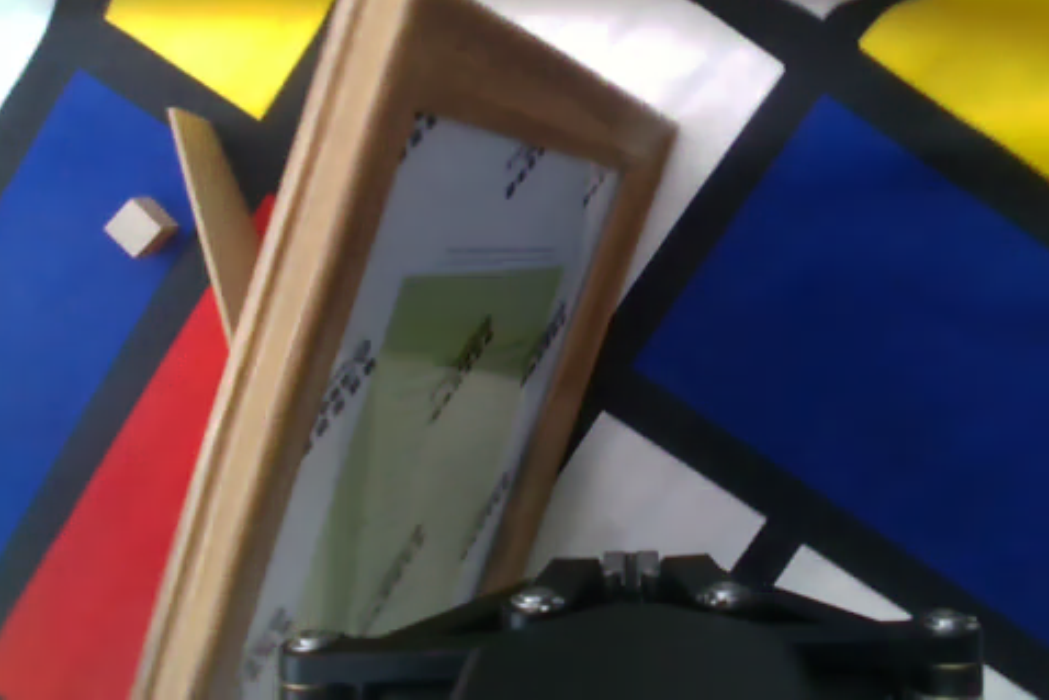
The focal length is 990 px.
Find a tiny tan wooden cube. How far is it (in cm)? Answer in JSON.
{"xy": [143, 227], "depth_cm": 45.3}
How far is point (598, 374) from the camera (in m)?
0.478
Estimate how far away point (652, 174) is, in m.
0.455
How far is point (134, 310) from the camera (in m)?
0.474
